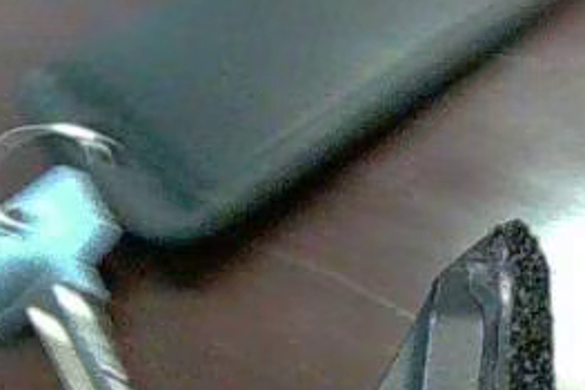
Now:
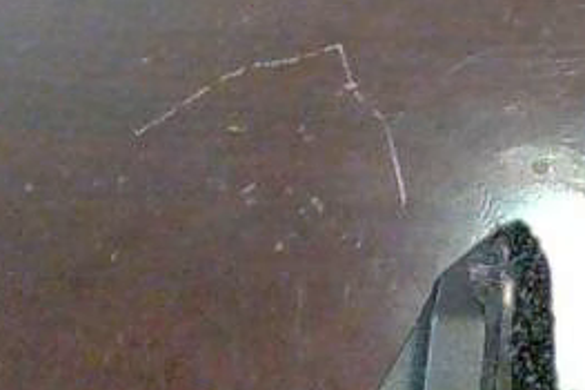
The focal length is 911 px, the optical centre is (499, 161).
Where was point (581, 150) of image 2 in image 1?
moved
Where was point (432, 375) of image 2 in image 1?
on the gripper
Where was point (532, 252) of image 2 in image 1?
on the gripper
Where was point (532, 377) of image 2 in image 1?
on the gripper
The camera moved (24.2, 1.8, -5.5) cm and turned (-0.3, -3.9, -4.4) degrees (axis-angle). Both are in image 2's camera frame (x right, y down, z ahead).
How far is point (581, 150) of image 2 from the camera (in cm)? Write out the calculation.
In image 1: it moved, so can't triangulate
Depth ≈ 13.7 cm
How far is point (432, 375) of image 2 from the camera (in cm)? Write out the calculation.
In image 1: it moves with the camera, so can't triangulate
Depth ≈ 8.0 cm
